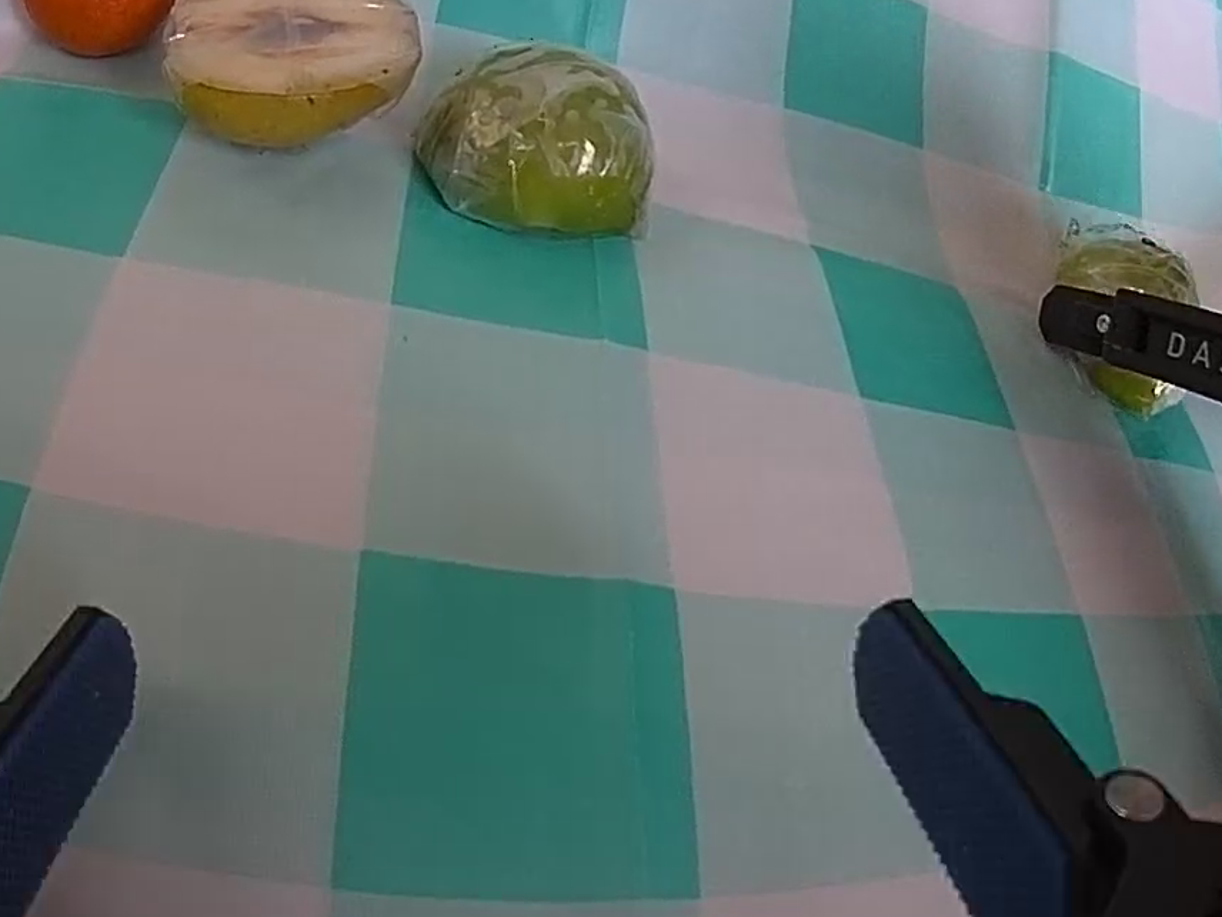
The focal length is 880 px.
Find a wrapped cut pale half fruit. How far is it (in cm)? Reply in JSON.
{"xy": [290, 73], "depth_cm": 17.8}
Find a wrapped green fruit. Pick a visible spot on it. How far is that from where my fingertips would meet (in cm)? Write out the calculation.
Where the fingertips would meet: at (497, 600), depth ≈ 13.1 cm
Wrapped green fruit: at (533, 142), depth ≈ 19.2 cm
Ahead = object depth - fingertip depth = 19.2 - 13.1 = 6.1 cm
Right of the fingertips ≈ 0.8 cm
Down from the fingertips ≈ -8.6 cm
Straight-line distance = √(ahead² + right² + down²) = √(6.1² + 0.8² + (-8.6)²) = 10.6 cm
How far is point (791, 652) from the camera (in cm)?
15.1
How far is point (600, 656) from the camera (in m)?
0.141
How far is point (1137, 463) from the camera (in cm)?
22.2
